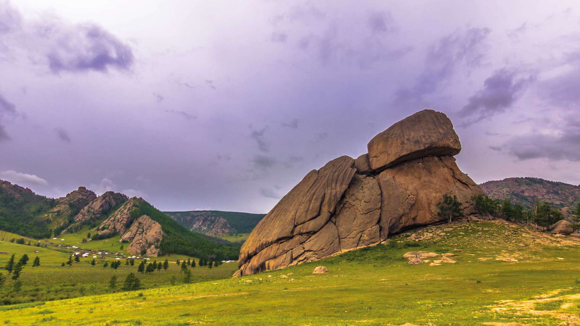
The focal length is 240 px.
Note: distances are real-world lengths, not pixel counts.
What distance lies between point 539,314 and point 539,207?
8339cm

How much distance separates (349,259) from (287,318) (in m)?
43.5

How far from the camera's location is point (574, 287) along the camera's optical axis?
22328 millimetres

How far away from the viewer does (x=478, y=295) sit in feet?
74.2

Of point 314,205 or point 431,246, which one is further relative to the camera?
point 314,205

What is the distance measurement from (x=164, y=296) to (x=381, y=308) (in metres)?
32.0

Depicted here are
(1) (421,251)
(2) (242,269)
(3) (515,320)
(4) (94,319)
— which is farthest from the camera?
(2) (242,269)

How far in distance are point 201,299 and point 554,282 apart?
40339mm

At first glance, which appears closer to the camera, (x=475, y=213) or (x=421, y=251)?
(x=421, y=251)

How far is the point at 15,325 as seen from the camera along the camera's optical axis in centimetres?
2236

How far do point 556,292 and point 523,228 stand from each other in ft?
175

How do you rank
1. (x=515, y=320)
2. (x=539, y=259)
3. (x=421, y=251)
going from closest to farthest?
(x=515, y=320) → (x=539, y=259) → (x=421, y=251)

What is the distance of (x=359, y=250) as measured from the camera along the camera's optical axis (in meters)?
64.1

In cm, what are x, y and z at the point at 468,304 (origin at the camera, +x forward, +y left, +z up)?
(1956, -1439, -1144)

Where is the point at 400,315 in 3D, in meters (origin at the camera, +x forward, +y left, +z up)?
(17.95, -8.17, -11.33)

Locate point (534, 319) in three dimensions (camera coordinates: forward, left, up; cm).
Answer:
(1389, -1402, -897)

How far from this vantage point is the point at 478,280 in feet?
96.6

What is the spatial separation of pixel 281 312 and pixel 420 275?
26.7m

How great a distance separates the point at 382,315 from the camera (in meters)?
18.6

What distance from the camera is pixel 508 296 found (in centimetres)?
2133

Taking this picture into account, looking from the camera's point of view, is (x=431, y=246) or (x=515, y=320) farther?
(x=431, y=246)

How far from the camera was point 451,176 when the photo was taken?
78812 mm

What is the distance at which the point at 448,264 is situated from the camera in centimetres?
4403
